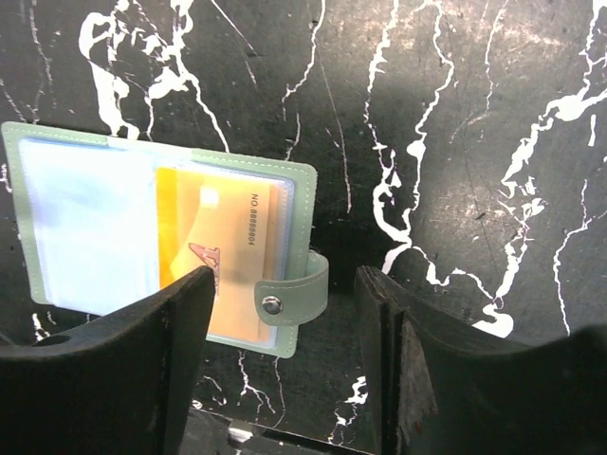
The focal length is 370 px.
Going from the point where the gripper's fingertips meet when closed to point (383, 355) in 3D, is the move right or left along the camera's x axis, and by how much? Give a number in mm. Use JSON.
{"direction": "right", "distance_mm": 32}

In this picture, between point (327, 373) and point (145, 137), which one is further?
point (327, 373)

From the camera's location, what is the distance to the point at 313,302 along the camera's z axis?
0.561 ft

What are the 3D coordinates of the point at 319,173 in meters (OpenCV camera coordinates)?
(0.007, -0.025, 0.165)

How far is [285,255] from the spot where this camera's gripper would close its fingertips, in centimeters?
2.7

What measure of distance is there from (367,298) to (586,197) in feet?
0.318

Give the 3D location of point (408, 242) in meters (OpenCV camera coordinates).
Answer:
(0.047, 0.005, 0.167)

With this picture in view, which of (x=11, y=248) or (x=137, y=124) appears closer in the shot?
(x=137, y=124)

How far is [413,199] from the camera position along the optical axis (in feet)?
0.526

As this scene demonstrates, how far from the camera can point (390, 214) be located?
0.165 metres

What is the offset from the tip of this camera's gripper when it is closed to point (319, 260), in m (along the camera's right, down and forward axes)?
(0.015, -0.003, 0.026)

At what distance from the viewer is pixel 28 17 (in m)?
0.167

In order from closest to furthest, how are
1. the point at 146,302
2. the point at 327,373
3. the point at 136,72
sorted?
the point at 146,302 → the point at 136,72 → the point at 327,373

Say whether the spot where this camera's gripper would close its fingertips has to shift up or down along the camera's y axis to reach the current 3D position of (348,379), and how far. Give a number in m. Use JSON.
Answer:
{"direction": "down", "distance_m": 0.063}

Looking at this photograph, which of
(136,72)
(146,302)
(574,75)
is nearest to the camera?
(146,302)

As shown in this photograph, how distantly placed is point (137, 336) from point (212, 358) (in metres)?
0.143

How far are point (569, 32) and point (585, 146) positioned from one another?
0.136 feet

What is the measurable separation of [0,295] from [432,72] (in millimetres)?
276

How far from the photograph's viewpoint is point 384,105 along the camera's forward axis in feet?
0.491

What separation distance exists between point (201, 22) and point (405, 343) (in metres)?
0.146

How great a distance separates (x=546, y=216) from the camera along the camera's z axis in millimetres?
152

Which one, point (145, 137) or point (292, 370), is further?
point (292, 370)

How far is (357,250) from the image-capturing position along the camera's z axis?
0.569 ft

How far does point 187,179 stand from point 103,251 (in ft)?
0.223

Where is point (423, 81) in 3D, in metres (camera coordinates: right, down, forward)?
(0.046, -0.058, 0.144)

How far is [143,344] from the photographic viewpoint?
0.084m

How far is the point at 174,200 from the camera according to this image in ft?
0.576
